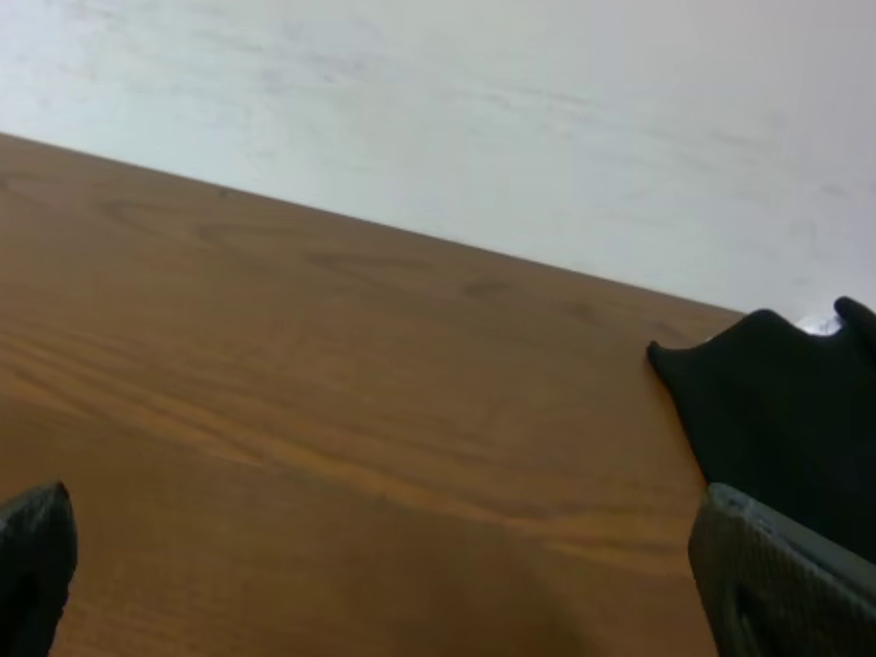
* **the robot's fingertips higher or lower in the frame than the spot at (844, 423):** lower
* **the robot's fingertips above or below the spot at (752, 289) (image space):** below
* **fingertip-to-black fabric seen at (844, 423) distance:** 0.410 m
